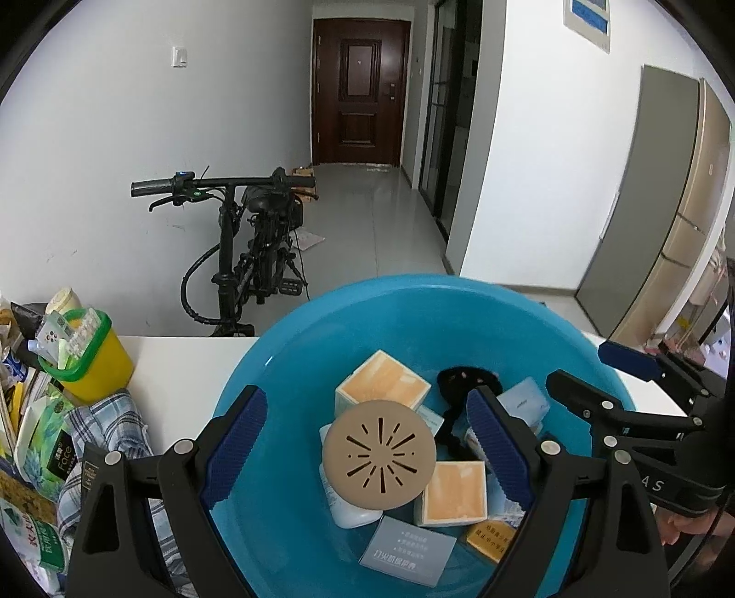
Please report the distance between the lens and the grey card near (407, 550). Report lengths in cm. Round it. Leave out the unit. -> 15
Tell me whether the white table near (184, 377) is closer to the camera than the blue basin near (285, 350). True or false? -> False
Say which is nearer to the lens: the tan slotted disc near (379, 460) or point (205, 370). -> tan slotted disc near (379, 460)
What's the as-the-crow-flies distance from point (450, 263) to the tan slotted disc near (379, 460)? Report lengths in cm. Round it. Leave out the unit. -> 165
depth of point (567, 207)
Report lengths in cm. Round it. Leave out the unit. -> 120
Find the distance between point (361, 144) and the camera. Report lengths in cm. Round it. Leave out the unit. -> 333
